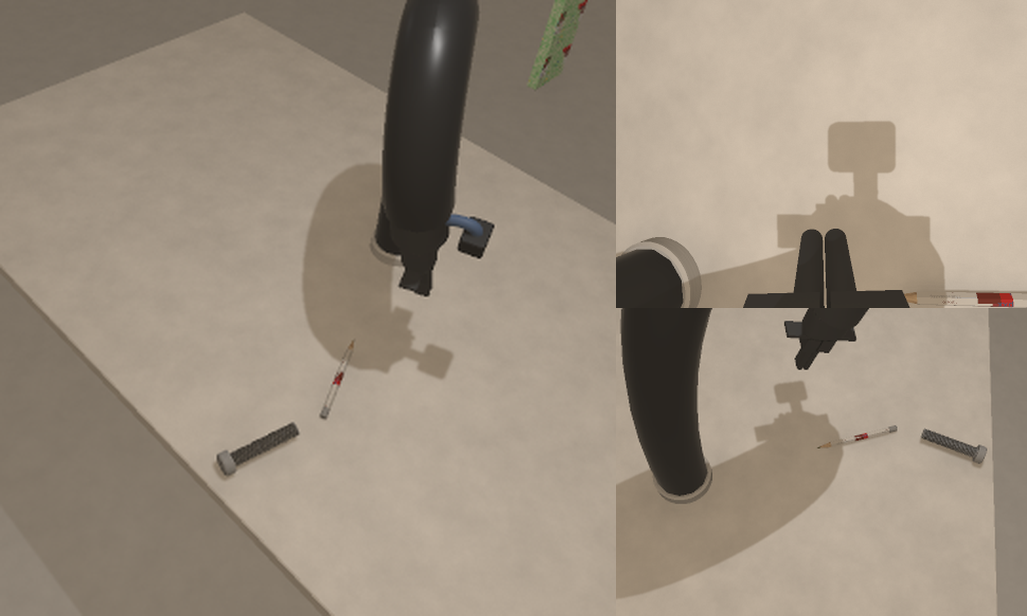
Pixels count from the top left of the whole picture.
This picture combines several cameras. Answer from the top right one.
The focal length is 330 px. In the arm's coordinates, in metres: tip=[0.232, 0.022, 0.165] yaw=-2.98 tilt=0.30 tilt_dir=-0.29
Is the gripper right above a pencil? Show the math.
Pencil: pixel (1008, 300)
Going straight down, the gripper lands at: (866, 200)
Error right in the image ≈ 0.104 m
Error up in the image ≈ -0.070 m
Image right, in the arm's axes = (cos(yaw), sin(yaw)) = (cos(-2.98), sin(-2.98)) = (-0.987, -0.161)
Image up, in the arm's axes = (-sin(yaw), cos(yaw)) = (0.161, -0.987)
Move = error right * image right + error up * image up = 0.104 * (-0.987, -0.161) + (-0.070) * (0.161, -0.987) = (-0.114, 0.052) m
Target = tip + move = (0.232, 0.022) + (-0.114, 0.052) = (0.118, 0.074) m
Distance to move = sqrt((-0.114)^2 + 0.052^2) = 0.125 m
Lined up (within 0.02 m)? 0.125 >= 0.02, so no
